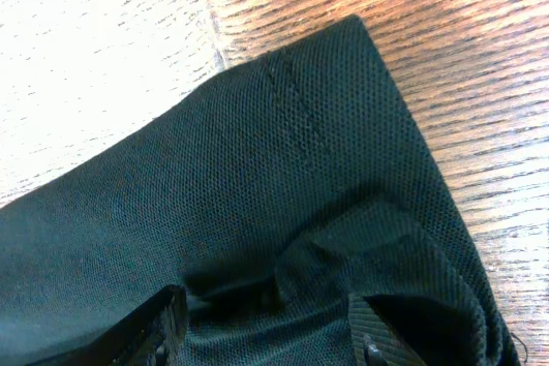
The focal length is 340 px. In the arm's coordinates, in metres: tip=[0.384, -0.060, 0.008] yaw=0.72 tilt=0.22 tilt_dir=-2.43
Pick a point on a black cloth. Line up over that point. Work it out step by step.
Black cloth: pixel (268, 202)
Where the gripper would land: (275, 277)
Gap right in the picture ≈ -0.002 m
Gap up in the picture ≈ 0.026 m
Picture right, in the arm's axes = (cos(yaw), sin(yaw)) = (cos(0.72), sin(0.72)) = (0.752, 0.659)
Picture up, in the arm's axes = (-sin(yaw), cos(yaw)) = (-0.659, 0.752)
Move = gap right · picture right + gap up · picture up = -0.002 · (0.752, 0.659) + 0.026 · (-0.659, 0.752) = (-0.019, 0.018) m
New position = tip + move = (0.384, -0.060) + (-0.019, 0.018) = (0.365, -0.042) m
Length of the move = √((-0.019)² + 0.018²) = 0.026 m
Already lined up (within 0.02 m)? 0.026 ≥ 0.02, so no
